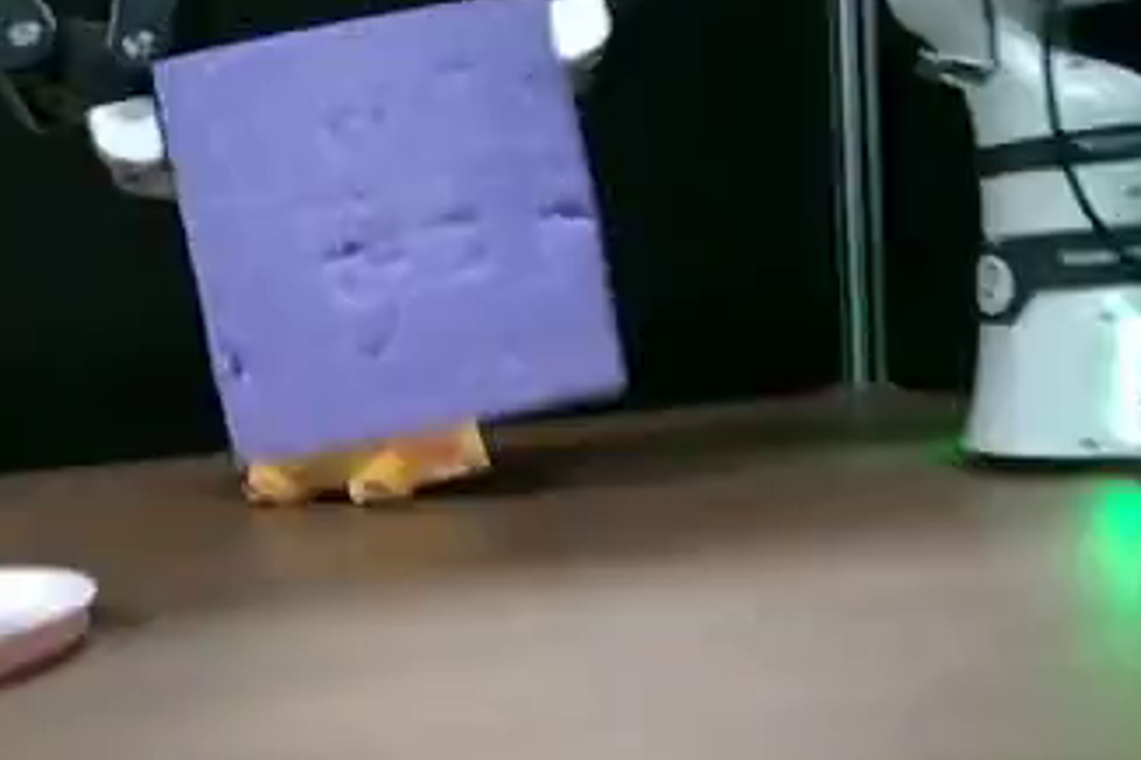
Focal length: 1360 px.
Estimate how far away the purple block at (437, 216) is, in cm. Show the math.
True size ≈ 8.3 cm
Edges: (195, 265), (590, 186)
Size in pixels = sqrt((590 - 195)^2 + (265 - 186)^2) = 403 px
Distance = focal length * true size / size in pixels = 1360 * 8.3 / 403 = 28.0 cm
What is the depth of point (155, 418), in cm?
147.8
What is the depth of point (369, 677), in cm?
53.4
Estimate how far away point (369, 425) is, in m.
0.27
